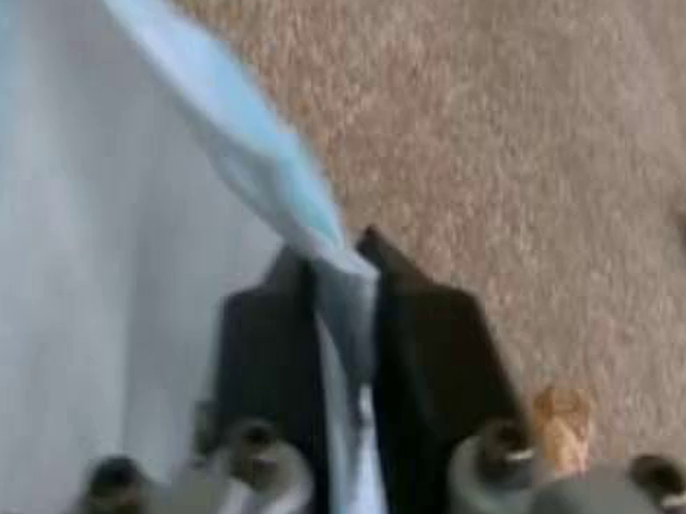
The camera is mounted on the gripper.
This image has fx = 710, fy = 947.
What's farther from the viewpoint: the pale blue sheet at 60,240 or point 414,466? the pale blue sheet at 60,240
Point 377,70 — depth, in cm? 25.7 cm
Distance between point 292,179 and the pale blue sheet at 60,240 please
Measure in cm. 4.9 cm
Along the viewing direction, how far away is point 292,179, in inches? 5.3 in
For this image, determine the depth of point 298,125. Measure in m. 0.214 m
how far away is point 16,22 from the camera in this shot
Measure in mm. 146 mm
